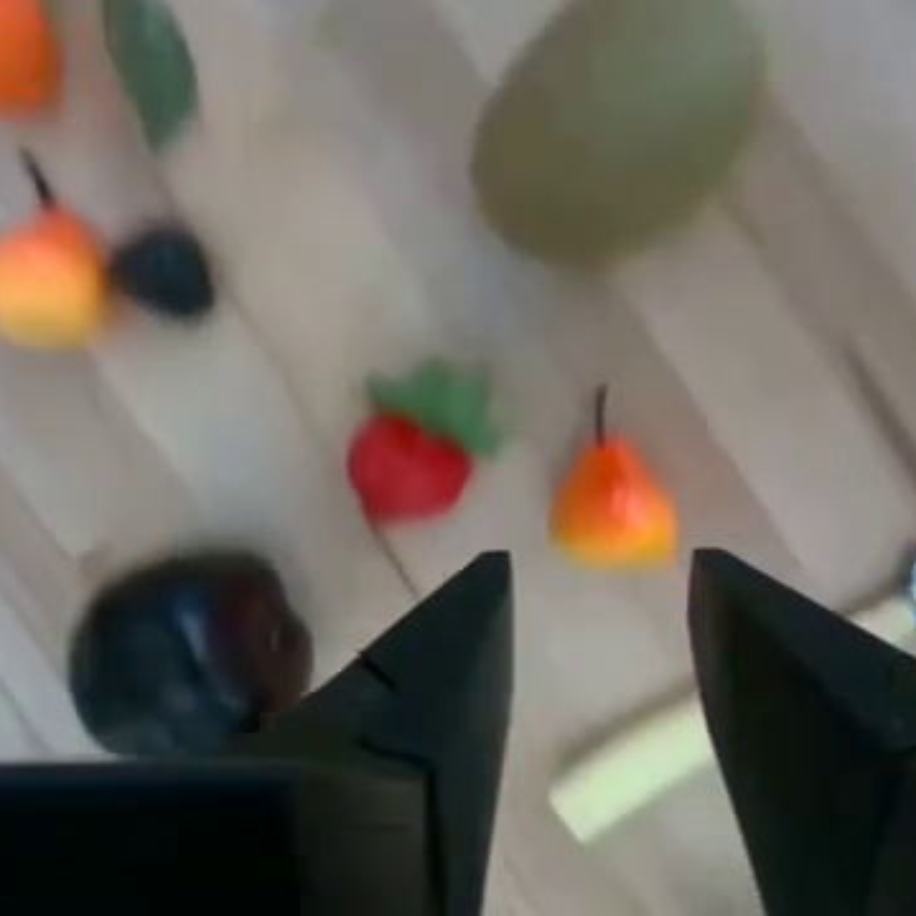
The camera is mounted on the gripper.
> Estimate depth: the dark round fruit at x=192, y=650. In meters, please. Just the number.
0.194
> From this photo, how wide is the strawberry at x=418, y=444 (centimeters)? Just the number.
3.6
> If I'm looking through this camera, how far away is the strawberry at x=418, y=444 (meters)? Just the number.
0.205
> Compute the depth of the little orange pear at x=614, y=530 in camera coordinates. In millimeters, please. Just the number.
202
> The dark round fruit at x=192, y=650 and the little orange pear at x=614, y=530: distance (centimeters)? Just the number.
10.4
